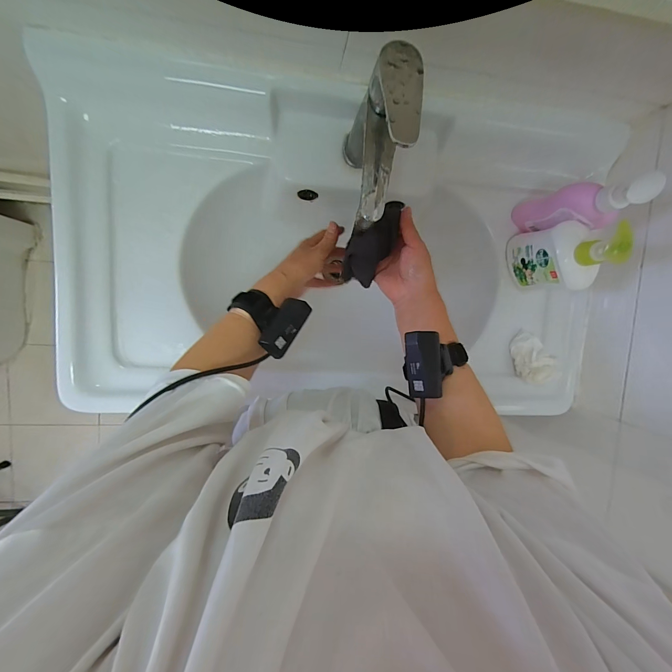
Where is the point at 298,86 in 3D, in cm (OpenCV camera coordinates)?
(-4.8, -32.5, 42.4)

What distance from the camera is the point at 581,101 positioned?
1.579 ft

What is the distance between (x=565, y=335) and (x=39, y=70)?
0.803 meters

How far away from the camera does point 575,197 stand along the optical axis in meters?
0.417

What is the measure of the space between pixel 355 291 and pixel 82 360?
39.4cm

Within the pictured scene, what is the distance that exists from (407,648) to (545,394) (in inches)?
20.53

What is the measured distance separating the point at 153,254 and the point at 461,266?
0.481 m

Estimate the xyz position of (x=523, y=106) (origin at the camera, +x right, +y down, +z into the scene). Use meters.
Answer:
(0.291, -0.356, 0.503)

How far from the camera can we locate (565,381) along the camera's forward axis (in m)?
0.544

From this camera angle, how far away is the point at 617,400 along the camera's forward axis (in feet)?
1.580

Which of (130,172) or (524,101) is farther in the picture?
(524,101)

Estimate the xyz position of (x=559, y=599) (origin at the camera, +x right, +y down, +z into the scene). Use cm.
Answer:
(12.3, 14.5, 17.9)

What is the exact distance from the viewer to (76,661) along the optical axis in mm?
123

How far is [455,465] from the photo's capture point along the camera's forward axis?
1.024 feet

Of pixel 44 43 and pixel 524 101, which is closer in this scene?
pixel 44 43

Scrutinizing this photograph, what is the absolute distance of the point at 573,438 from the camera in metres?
0.549

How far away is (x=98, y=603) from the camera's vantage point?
0.462 ft

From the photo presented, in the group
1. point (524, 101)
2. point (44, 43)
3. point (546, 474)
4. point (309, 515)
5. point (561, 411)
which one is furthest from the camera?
point (561, 411)

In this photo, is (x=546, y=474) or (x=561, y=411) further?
(x=561, y=411)

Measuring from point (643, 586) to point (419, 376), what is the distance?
0.654 feet

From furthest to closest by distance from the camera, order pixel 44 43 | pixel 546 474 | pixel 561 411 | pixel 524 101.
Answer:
pixel 561 411 → pixel 524 101 → pixel 44 43 → pixel 546 474

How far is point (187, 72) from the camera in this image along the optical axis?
40.8 cm

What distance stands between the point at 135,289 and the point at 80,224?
10.0 centimetres
